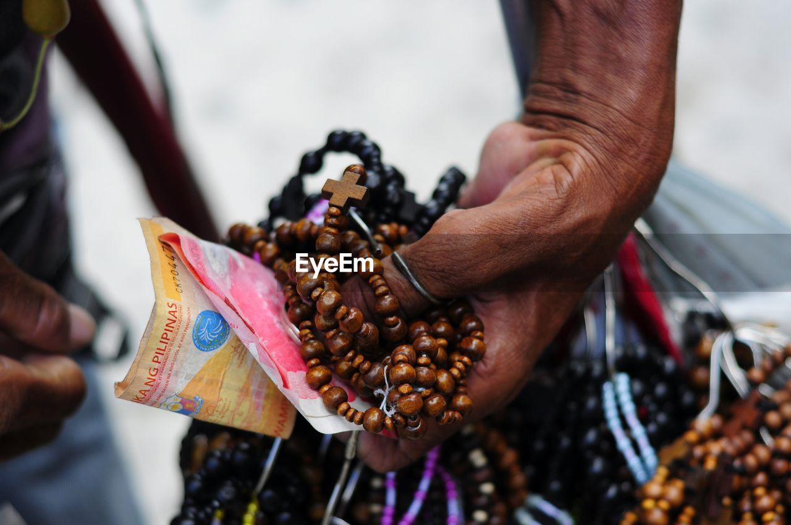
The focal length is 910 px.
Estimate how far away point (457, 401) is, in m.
0.381
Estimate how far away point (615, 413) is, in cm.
51.0
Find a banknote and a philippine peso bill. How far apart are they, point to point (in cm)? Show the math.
Banknote: at (198, 353), depth: about 38.4 cm
Philippine peso bill: at (258, 322), depth: about 38.4 cm
Gap across the image: about 2.8 cm
Depth gap = 38.4 - 38.4 = 0.0 cm
Distance = sqrt(gap across the image^2 + depth gap^2) = sqrt(2.8^2 + 0.0^2) = 2.8 cm
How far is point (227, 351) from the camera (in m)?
0.395
